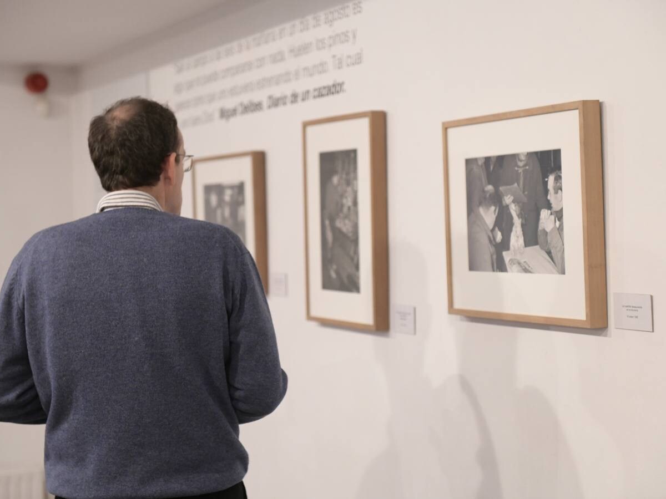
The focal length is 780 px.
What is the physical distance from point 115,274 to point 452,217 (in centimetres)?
136

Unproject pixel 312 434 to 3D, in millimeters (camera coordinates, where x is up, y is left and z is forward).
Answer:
(-851, 93, 3582)

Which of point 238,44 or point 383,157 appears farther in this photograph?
point 238,44

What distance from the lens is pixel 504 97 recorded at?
2567 mm

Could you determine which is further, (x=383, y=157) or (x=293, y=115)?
(x=293, y=115)

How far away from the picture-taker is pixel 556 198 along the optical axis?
234cm

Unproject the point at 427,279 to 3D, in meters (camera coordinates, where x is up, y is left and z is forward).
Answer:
(-0.11, -0.35, 2.93)

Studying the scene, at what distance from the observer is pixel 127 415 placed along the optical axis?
1740 mm

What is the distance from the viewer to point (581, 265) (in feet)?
7.47

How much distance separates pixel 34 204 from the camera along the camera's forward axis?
568cm

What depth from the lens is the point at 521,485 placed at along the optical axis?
2.56 metres

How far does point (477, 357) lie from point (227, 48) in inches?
89.1

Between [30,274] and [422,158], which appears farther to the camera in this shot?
[422,158]

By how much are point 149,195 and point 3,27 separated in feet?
10.4

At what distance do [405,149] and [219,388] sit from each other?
58.5 inches

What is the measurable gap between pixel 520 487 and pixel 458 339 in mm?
540

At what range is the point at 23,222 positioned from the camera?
5.64 meters

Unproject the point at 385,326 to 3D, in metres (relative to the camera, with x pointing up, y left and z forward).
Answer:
(-0.31, -0.21, 3.11)

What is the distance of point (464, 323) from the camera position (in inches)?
109

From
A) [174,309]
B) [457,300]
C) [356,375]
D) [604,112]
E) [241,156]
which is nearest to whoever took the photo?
[174,309]

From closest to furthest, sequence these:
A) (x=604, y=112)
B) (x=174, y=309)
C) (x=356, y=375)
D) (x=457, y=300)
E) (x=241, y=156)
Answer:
1. (x=174, y=309)
2. (x=604, y=112)
3. (x=457, y=300)
4. (x=356, y=375)
5. (x=241, y=156)

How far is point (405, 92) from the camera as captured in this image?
9.80ft

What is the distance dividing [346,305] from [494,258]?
865 mm
